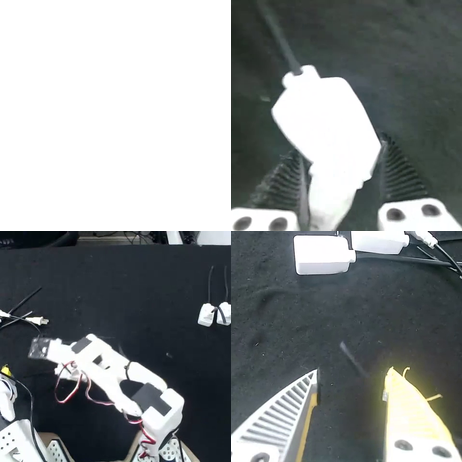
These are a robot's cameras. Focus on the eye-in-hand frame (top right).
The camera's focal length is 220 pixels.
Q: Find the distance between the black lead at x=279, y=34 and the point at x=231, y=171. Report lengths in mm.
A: 79 mm or so.
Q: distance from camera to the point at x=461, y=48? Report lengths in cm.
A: 10.9 cm or so.
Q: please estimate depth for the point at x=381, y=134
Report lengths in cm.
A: Roughly 12.1 cm.
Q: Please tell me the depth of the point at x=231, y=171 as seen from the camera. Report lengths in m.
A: The point at x=231, y=171 sits about 0.125 m away.
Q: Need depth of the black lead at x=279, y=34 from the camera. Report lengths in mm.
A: About 102 mm from the camera.
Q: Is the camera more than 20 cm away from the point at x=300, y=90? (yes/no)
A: No
